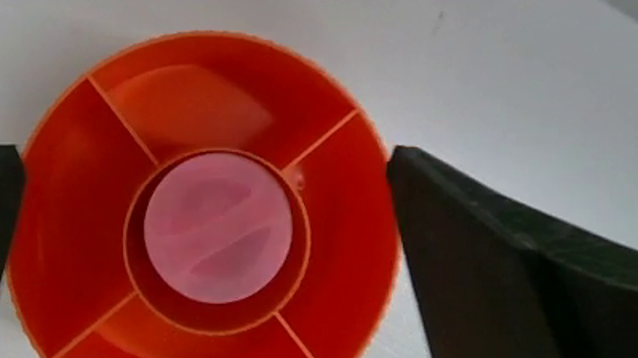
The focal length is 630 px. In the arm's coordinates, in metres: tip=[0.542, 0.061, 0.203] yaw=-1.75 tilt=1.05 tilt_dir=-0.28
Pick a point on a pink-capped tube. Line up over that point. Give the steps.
Pink-capped tube: pixel (216, 227)
Going straight down, the gripper lands at: (186, 165)
Error right in the image ≈ 0.010 m
Error up in the image ≈ -0.020 m
Image right, in the arm's axes = (cos(yaw), sin(yaw)) = (cos(-1.75), sin(-1.75)) = (-0.178, -0.984)
Image up, in the arm's axes = (-sin(yaw), cos(yaw)) = (0.984, -0.178)
Move = error right × image right + error up × image up = 0.010 × (-0.178, -0.984) + (-0.020) × (0.984, -0.178) = (-0.021, -0.006) m
Goal = tip + move = (0.542, 0.061) + (-0.021, -0.006) = (0.521, 0.055) m
Distance to move = √((-0.021)² + (-0.006)²) = 0.022 m
Lined up to begin with (within 0.02 m)? 0.022 ≥ 0.02, so no
